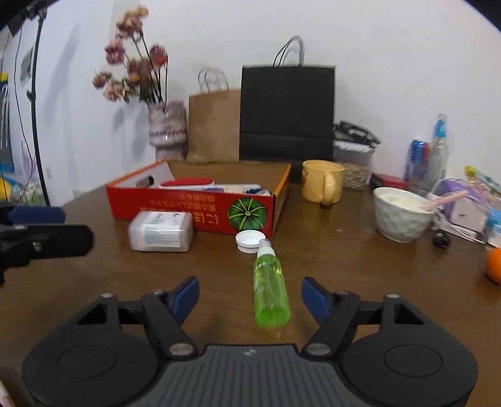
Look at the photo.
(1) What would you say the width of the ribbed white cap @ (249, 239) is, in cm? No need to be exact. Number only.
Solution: 3
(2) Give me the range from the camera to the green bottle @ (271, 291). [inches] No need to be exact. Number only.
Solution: 8
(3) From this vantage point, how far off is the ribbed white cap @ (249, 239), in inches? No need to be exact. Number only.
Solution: 13
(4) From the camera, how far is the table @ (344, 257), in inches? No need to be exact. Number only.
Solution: 12
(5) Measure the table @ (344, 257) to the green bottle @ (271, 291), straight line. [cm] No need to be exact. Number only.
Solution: 15
